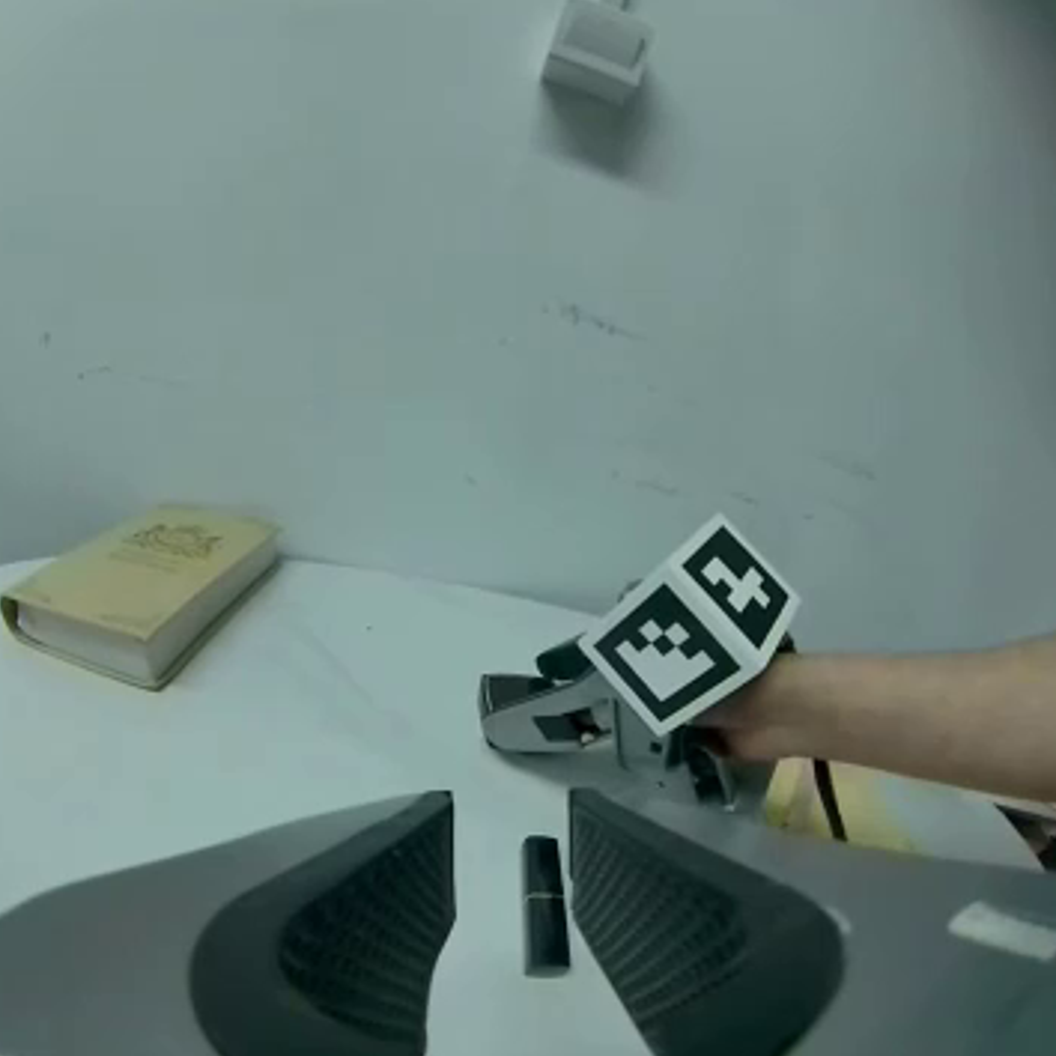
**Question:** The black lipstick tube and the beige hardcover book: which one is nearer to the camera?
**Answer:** black lipstick tube

